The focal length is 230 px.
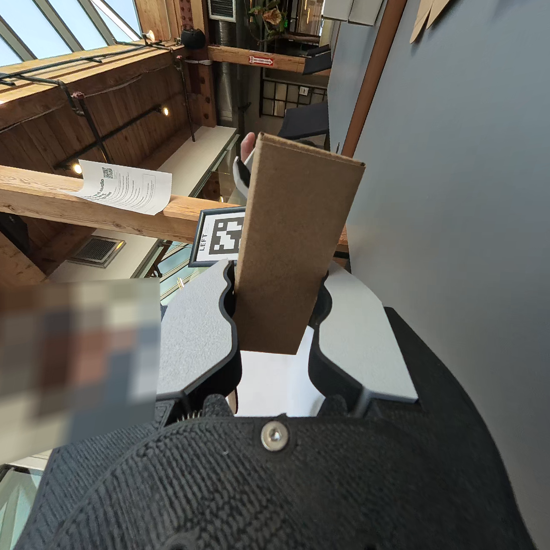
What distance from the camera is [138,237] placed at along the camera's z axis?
9.215 ft

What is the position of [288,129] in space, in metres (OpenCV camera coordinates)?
(0.065, -0.721, 1.147)

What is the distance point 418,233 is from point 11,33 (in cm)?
472.0

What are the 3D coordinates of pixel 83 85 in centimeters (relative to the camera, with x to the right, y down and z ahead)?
(-194.8, -193.1, 234.8)

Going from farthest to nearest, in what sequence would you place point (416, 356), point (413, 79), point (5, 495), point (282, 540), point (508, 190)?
1. point (5, 495)
2. point (413, 79)
3. point (508, 190)
4. point (416, 356)
5. point (282, 540)

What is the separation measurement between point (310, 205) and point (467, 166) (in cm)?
18.0

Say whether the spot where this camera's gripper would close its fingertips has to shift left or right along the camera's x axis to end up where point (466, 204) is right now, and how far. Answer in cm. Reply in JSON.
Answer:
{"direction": "right", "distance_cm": 14.9}

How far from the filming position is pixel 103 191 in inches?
44.05

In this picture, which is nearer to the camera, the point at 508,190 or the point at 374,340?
the point at 374,340

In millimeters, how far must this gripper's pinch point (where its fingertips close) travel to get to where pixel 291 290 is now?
39

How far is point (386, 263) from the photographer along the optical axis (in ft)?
0.973

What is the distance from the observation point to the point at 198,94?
15.560 ft

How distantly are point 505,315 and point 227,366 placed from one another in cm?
16.4

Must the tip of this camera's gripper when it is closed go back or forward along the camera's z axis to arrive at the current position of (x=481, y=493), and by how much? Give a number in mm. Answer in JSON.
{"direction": "back", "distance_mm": 100}

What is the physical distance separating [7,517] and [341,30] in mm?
4638

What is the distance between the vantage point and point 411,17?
35.6 cm

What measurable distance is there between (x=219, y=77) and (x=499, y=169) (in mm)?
6271

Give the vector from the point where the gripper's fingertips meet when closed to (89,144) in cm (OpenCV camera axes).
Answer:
(-227.7, -159.0, 268.8)

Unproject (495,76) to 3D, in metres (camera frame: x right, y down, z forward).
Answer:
(0.165, -0.149, 0.173)

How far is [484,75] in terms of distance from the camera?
7.27 inches

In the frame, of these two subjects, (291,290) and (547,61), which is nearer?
(291,290)

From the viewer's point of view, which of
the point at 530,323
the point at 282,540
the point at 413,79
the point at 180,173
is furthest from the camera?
the point at 180,173

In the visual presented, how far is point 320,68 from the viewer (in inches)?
95.11

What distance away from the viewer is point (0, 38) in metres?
2.551

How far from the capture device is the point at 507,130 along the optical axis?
0.510ft

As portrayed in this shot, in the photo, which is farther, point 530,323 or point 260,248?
point 530,323

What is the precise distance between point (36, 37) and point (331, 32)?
3845mm
